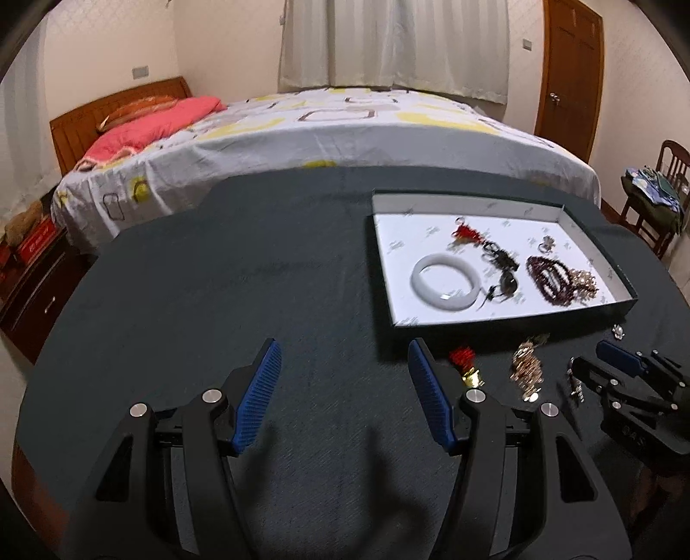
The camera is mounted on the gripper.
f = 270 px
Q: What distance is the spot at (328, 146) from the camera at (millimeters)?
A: I'd say 542 mm.
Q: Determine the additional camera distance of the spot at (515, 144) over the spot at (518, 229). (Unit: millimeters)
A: 172 mm, approximately.
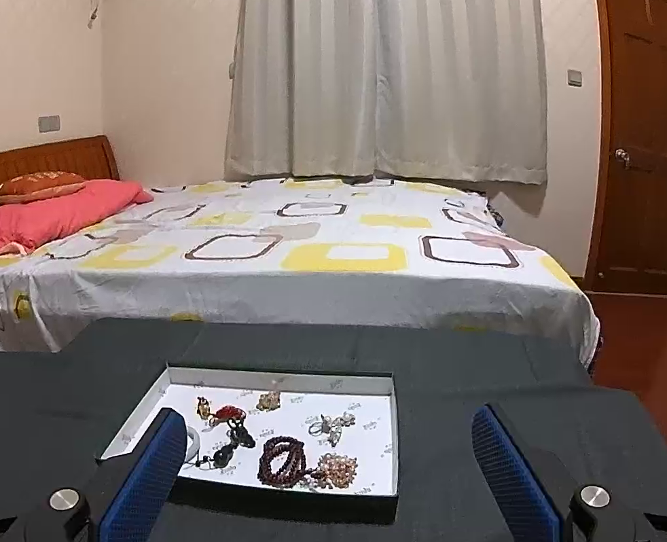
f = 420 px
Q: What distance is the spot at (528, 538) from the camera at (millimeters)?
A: I'd say 69 mm.
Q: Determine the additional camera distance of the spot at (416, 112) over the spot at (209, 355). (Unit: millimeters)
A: 1247 mm, approximately.
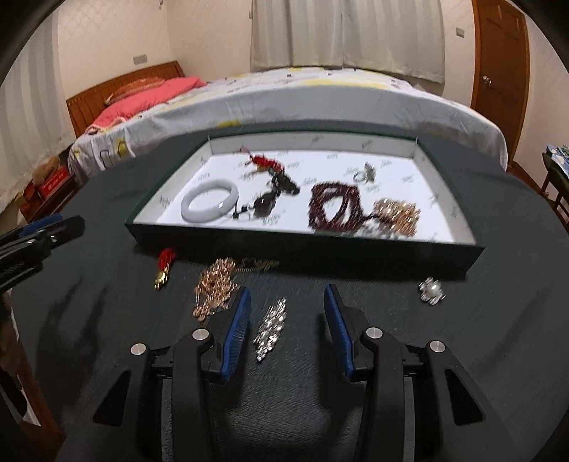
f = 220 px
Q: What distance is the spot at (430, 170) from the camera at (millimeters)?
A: I'd say 218 mm.
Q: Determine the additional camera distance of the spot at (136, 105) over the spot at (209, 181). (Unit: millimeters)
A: 588 mm, approximately.
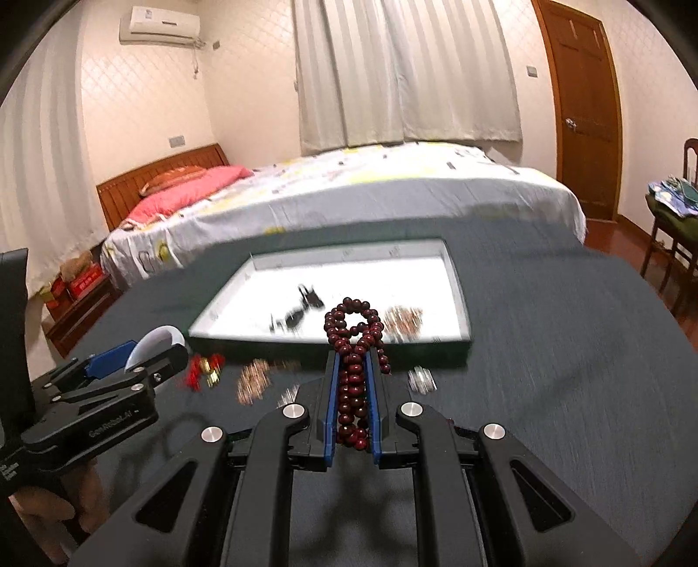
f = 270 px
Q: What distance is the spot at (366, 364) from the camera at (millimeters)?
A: I'd say 102 mm.
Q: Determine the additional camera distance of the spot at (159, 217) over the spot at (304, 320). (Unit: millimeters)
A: 695 mm, approximately.
